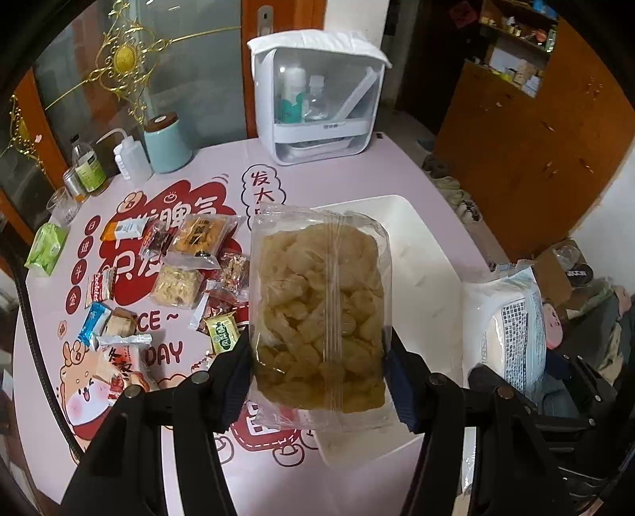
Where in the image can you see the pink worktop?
(238, 476)

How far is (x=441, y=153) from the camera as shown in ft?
5.86

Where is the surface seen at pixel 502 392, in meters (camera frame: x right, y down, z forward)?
(0.066, 0.044, 0.059)

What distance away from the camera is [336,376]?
9.0 centimetres

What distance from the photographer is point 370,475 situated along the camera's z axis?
0.748 ft

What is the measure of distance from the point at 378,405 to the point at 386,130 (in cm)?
266.1

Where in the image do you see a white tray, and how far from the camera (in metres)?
(421,253), 0.356 metres

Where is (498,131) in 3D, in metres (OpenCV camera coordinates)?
(1.311, -0.988, 1.170)

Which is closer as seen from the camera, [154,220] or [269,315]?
[269,315]

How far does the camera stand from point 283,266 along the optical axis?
0.10 m

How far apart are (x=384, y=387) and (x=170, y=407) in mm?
85

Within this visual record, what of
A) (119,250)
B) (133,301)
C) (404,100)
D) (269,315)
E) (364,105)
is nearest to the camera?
(269,315)

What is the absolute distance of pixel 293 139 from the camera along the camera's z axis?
44.2 cm

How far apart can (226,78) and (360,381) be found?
68.0cm

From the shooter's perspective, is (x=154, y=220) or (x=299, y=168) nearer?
(x=154, y=220)

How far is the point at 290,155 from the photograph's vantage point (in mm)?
496

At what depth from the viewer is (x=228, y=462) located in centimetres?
22.5

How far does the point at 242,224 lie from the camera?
42.2 centimetres

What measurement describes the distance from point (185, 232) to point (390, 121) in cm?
276.9
